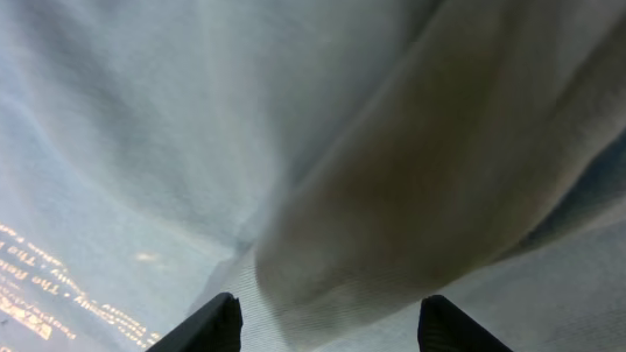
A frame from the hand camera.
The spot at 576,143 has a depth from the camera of 3.1 inches.
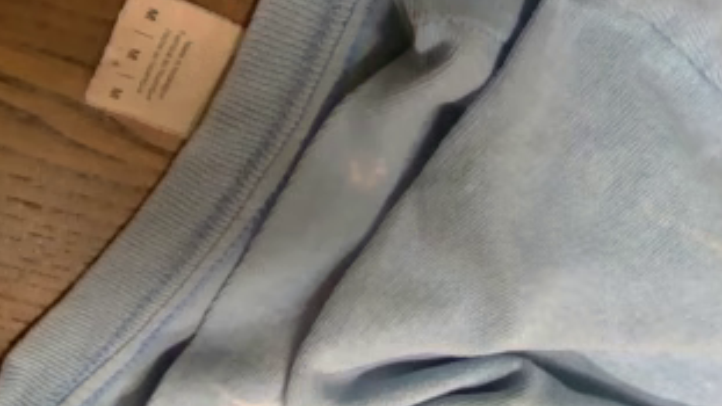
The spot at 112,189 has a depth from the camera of 6.2 inches.
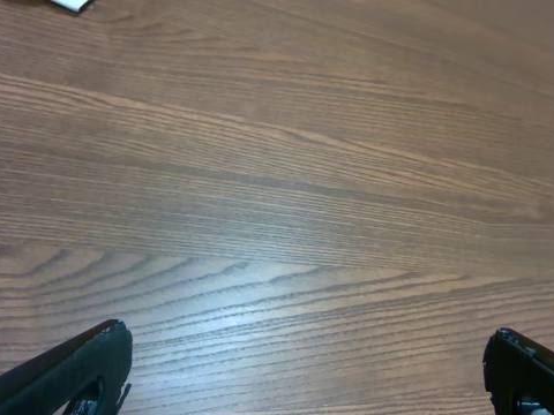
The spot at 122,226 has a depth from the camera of 12.7 inches.
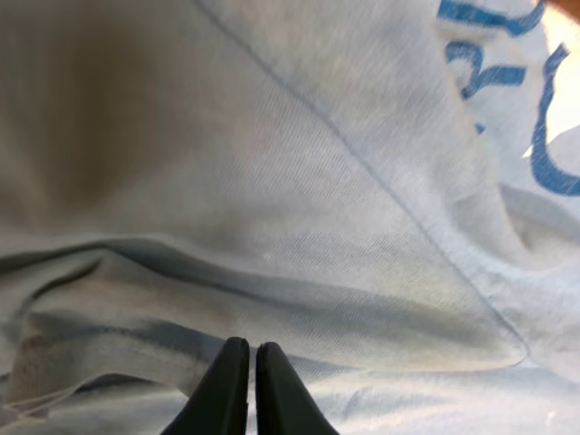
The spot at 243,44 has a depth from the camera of 3.7 inches.
